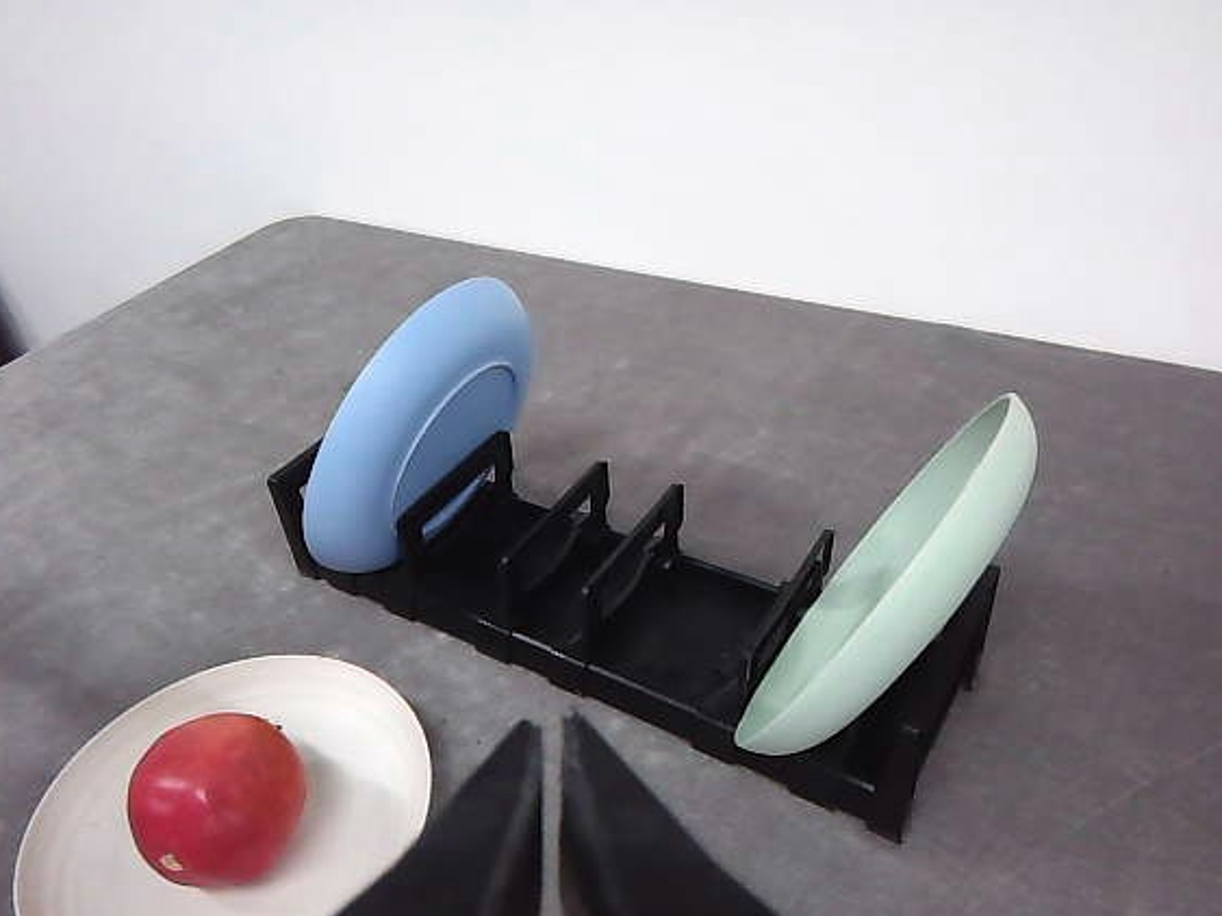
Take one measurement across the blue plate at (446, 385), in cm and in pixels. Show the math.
True size ≈ 18.5 cm
Edges: (309, 545), (519, 302)
Size in pixels = √((519 − 309)² + (545 − 302)²) = 321 px
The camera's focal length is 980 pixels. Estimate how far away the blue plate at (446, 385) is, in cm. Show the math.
Depth = focal length × true size ÷ size in pixels = 980 × 18.5 ÷ 321 = 56.5 cm
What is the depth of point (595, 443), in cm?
73.8
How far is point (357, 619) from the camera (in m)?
0.617
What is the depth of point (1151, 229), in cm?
70.1
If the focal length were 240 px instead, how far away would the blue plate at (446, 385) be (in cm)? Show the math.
Depth = focal length × true size ÷ size in pixels = 240 × 18.5 ÷ 321 = 13.8 cm
